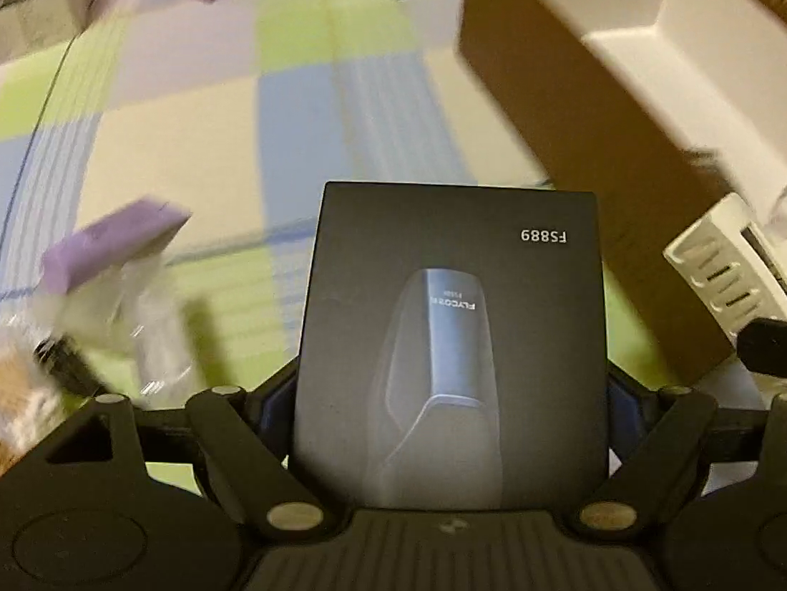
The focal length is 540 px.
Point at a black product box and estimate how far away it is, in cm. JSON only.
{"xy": [452, 347], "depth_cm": 12.7}
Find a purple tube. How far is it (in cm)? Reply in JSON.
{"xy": [142, 223], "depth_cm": 29.3}
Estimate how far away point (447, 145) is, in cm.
38.7
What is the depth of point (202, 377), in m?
0.266
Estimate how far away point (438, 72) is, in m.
0.437
